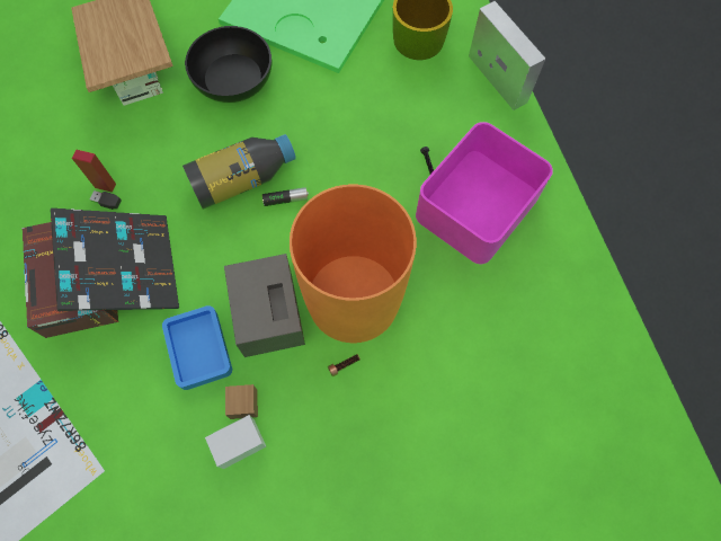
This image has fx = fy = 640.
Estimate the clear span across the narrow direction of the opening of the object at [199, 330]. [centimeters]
4.6
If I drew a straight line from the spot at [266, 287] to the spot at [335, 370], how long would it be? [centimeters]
10.8
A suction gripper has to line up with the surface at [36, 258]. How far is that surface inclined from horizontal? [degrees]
0
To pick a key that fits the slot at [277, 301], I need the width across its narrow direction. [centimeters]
1.5
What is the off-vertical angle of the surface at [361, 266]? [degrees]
90
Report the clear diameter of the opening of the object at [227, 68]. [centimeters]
9.7
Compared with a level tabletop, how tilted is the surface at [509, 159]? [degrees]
90
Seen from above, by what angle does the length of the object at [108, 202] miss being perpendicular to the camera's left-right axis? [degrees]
74
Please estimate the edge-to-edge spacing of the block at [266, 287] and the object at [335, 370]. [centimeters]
3.4
